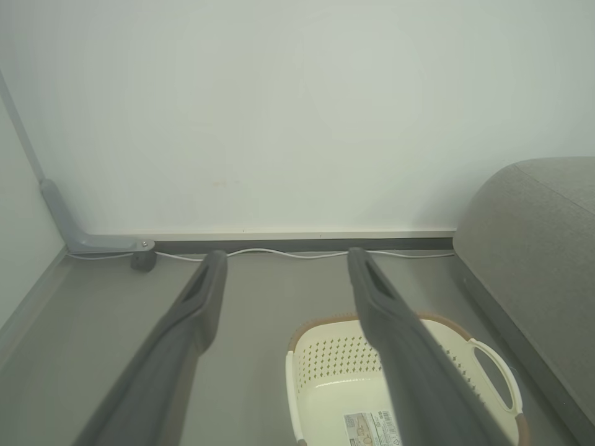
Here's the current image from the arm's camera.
(1) The point at (11, 182) and the point at (467, 311): which one is nearer to the camera?
Solution: the point at (11, 182)
(2) The point at (328, 95) and the point at (209, 35): which one is nearer to the camera?
Solution: the point at (209, 35)
(3) The point at (557, 306) and the point at (463, 83): which one is nearer to the camera?
Solution: the point at (557, 306)
(4) In the actual world, the point at (467, 311) is how far from the point at (328, 95) (mm)? No need to be exact.
Solution: ~559mm
